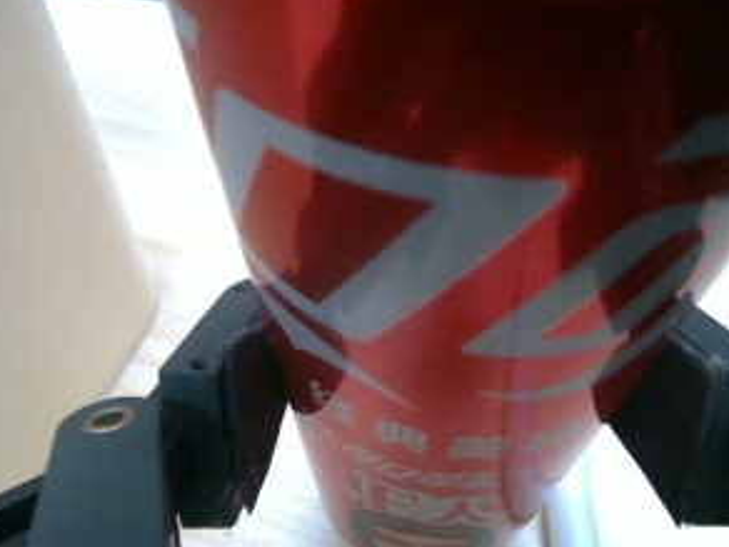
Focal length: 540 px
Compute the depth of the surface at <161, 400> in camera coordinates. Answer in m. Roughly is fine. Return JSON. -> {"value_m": 0.07}
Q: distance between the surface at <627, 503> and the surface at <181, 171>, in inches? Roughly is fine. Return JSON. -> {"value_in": 8}
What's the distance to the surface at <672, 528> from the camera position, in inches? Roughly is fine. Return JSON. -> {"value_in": 6}
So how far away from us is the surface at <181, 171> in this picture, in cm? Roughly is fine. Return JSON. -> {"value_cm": 24}
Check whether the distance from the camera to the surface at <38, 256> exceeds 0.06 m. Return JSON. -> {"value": true}
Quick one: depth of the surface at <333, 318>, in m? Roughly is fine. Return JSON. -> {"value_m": 0.06}
